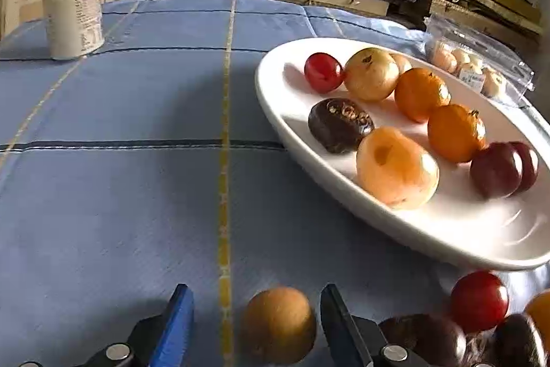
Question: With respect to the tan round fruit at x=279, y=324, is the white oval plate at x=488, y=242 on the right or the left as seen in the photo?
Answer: right

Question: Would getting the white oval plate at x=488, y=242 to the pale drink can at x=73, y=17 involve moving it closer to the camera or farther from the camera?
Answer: farther

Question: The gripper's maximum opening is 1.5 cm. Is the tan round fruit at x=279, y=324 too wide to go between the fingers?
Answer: Yes

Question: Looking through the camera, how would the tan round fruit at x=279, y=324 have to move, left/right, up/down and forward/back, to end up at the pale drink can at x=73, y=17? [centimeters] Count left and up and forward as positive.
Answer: (19.0, 23.0, 12.9)

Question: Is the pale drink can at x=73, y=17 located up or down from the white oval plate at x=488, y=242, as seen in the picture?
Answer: up

